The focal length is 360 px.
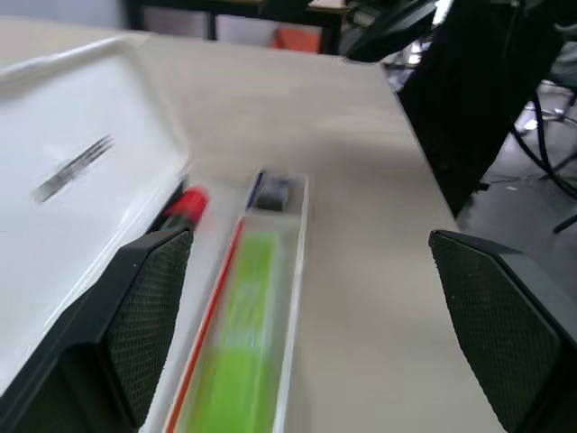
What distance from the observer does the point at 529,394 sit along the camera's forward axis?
62 millimetres

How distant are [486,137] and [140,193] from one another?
0.857 metres

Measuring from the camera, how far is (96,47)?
202 mm

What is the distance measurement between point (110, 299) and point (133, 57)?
218mm

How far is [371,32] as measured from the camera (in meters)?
0.229

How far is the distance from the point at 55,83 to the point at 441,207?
0.278 m

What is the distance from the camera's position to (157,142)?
9.82 inches

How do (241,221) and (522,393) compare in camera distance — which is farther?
(241,221)

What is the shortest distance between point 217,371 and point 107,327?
11.6 centimetres

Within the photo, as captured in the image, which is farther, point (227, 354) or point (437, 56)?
point (437, 56)

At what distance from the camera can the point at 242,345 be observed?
17.2cm

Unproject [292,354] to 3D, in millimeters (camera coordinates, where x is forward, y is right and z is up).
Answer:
(170, 2, -65)

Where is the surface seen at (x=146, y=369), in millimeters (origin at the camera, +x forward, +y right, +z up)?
(70, -28, -30)

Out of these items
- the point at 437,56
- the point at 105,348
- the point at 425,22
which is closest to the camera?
the point at 105,348

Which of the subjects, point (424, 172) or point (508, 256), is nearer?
point (508, 256)

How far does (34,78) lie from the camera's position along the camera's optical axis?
16.1 centimetres

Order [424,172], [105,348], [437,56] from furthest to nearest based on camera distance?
1. [437,56]
2. [424,172]
3. [105,348]

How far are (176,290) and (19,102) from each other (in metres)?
0.131

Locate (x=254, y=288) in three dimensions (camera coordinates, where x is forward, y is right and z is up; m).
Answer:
(0.199, -0.018, -0.039)

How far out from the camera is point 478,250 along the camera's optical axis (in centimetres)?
8.0

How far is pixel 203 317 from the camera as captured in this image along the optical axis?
0.599ft

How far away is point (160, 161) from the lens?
0.817 ft
